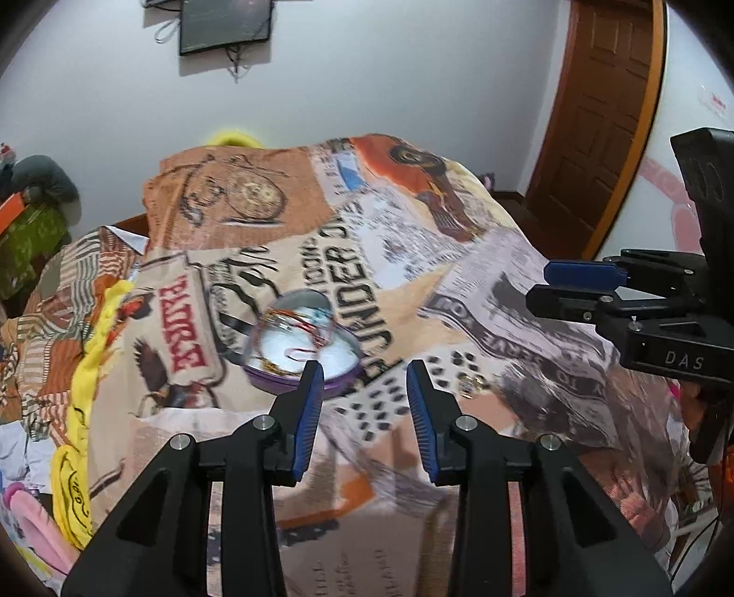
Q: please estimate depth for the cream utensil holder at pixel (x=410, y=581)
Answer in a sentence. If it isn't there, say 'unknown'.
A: unknown
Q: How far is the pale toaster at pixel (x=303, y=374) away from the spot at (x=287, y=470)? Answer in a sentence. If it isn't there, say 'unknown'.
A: unknown
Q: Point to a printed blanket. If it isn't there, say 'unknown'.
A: (x=412, y=286)
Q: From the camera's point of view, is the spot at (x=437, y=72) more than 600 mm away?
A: yes
